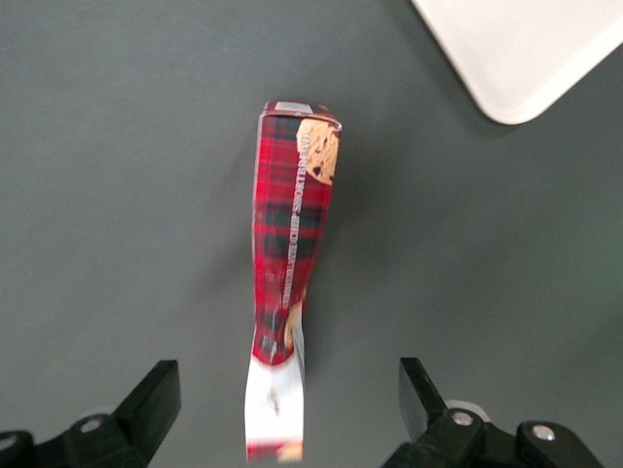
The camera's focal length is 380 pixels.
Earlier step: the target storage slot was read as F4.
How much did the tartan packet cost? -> Can't tell from the photo.
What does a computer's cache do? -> It keeps recently or often used data close at hand so it can be reached faster.
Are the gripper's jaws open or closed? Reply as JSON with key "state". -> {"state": "open"}
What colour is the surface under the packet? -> Dark grey
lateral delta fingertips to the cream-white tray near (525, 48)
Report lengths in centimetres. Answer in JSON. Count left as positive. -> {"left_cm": -16.5}
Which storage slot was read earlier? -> F4
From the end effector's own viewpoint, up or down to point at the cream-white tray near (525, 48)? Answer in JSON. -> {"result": "up"}
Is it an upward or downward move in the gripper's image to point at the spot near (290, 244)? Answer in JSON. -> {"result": "up"}
